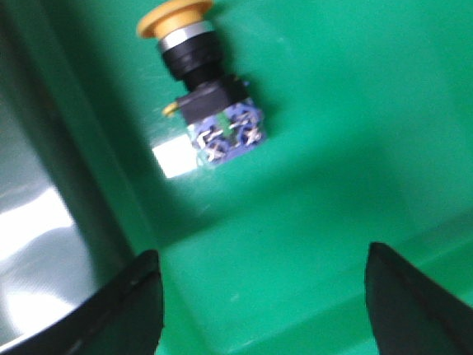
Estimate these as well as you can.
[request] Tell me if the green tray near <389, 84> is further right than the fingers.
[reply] Yes
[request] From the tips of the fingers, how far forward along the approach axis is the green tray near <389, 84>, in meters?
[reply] About 0.126 m
